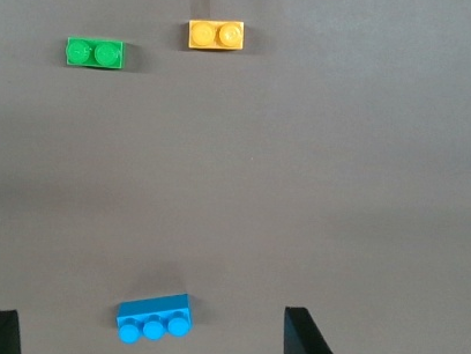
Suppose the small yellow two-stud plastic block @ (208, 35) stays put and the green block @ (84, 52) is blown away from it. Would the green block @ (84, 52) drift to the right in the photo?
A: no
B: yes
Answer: A
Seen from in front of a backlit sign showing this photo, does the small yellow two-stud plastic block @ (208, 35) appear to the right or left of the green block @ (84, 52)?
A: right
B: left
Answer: A
